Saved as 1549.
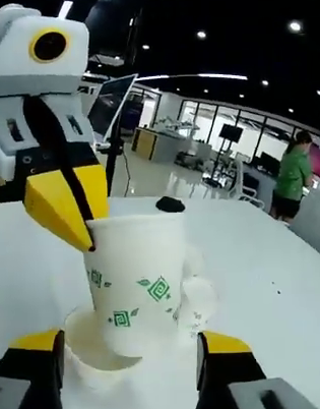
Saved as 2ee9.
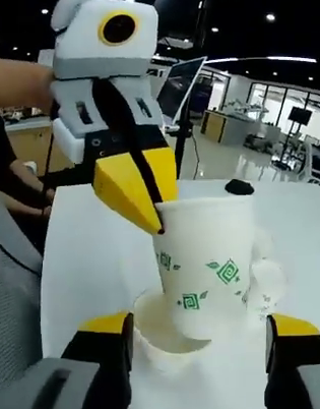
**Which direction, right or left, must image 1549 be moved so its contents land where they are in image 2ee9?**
Right.

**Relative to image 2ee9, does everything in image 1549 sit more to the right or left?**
Left.

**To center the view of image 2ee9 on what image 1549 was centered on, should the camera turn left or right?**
Right.

